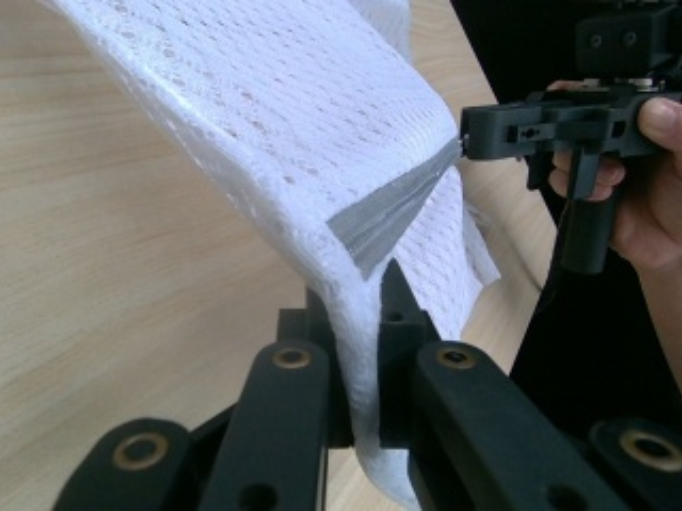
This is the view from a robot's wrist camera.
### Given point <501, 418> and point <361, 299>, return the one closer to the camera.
point <501, 418>

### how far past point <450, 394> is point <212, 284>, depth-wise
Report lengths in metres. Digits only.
0.09

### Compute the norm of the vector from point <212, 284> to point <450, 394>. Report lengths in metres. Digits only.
0.11

